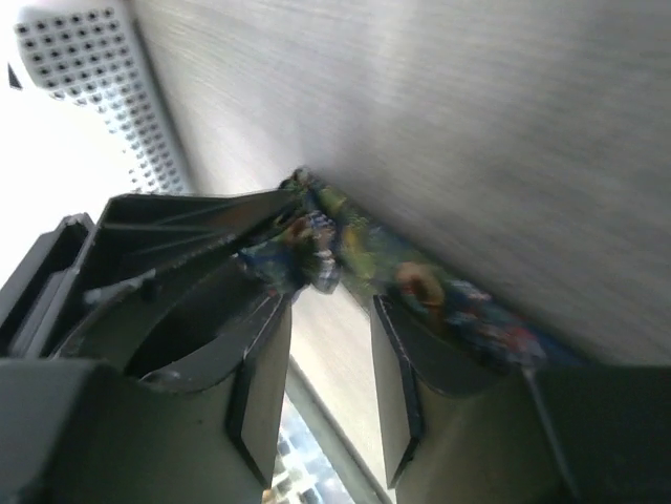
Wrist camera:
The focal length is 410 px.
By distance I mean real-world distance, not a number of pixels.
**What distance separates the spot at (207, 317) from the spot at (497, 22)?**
About 14.4 centimetres apart.

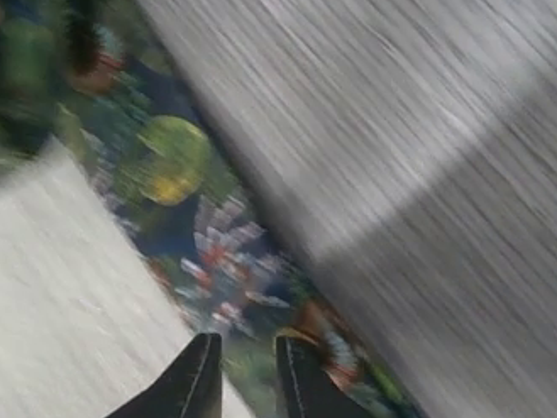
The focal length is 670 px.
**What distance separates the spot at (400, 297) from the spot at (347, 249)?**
About 1.5 centimetres apart.

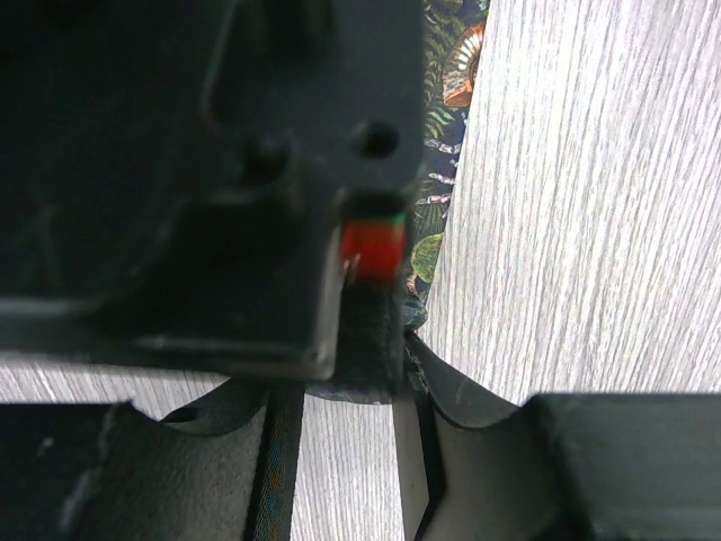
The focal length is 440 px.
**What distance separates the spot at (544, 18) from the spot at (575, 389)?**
About 13.1 centimetres apart.

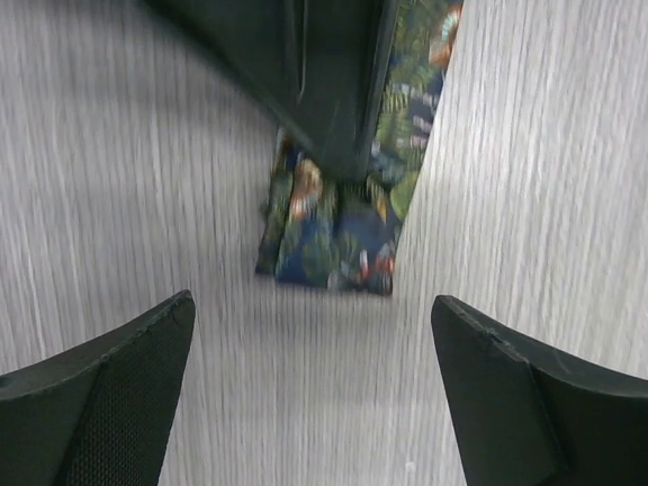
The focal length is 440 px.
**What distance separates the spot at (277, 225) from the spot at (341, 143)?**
About 3.7 centimetres apart.

